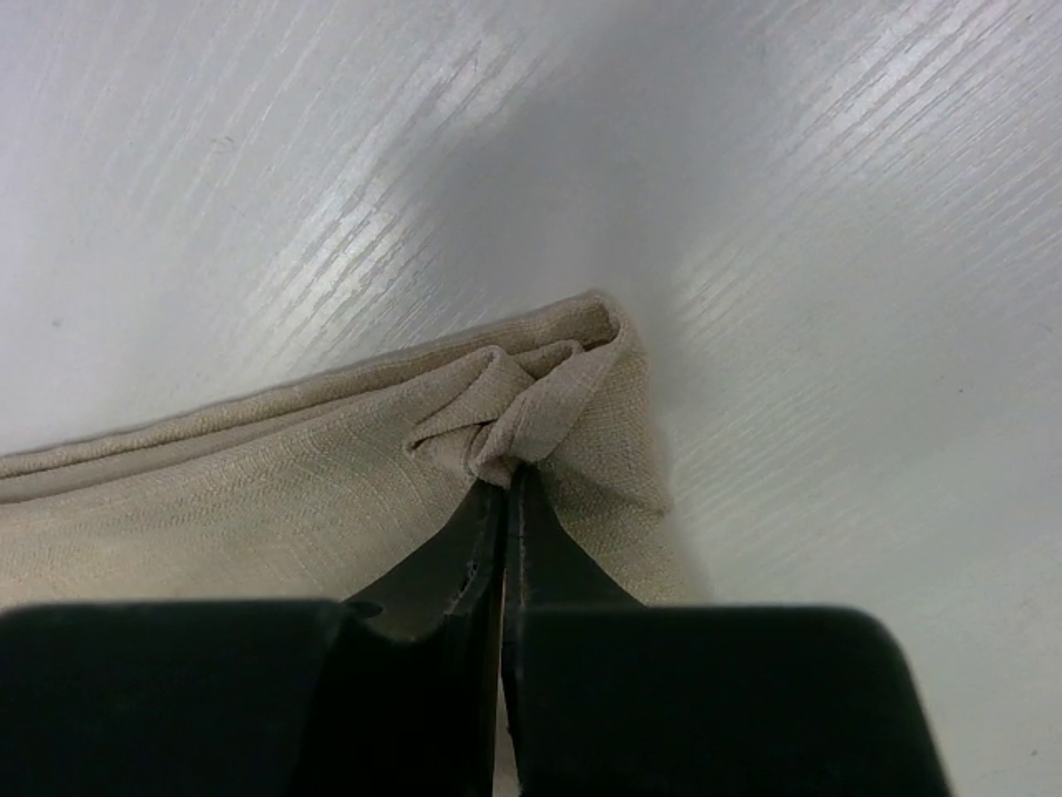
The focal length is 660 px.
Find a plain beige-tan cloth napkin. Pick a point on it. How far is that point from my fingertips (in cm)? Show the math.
Where the fingertips would meet: at (511, 488), depth ≈ 14.9 cm
Plain beige-tan cloth napkin: at (301, 488), depth ≈ 15.8 cm
Forward = object depth − fingertip depth = 15.8 − 14.9 = 0.9 cm
Right of the fingertips ≈ -5.1 cm
Down from the fingertips ≈ 0.1 cm
Total distance = √(forward² + right² + down²) = √(0.9² + (-5.1)² + 0.1²) = 5.2 cm
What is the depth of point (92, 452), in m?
0.159
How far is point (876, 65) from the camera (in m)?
0.106
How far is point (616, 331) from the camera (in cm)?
13.1
